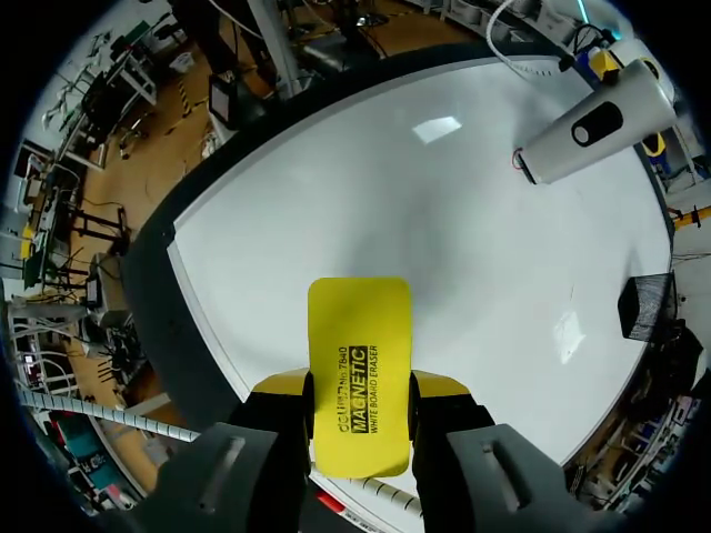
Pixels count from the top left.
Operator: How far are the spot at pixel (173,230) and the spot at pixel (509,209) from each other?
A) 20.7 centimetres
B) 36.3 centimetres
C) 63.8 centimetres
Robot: B
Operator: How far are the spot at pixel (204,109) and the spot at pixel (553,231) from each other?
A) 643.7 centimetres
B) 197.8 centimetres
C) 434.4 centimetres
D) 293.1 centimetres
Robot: B
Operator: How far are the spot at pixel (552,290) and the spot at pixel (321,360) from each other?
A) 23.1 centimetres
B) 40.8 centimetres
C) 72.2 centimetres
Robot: A
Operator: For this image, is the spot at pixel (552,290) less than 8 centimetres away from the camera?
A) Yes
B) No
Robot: B
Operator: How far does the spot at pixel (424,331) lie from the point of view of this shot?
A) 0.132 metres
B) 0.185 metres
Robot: B
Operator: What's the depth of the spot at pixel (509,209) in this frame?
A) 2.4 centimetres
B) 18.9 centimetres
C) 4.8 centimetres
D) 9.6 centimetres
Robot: B
